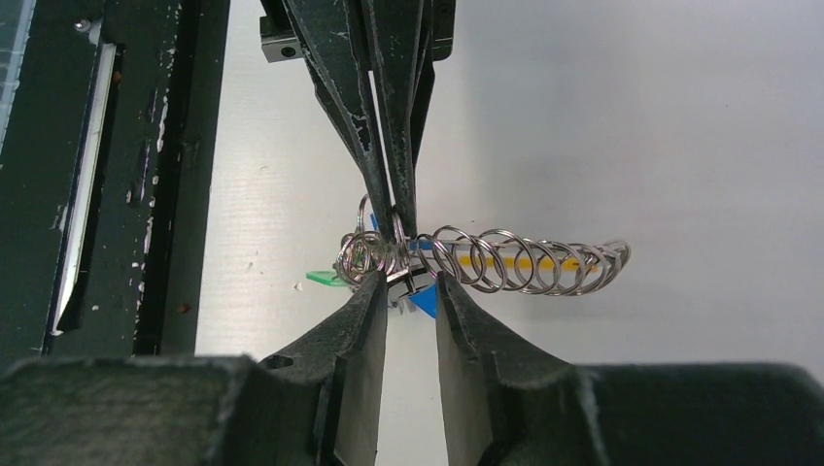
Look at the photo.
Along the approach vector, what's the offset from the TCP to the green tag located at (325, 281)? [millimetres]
The green tag located at (325, 281) is 81 millimetres ahead.
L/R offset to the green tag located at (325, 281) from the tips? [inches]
Around 2.5 inches to the left.
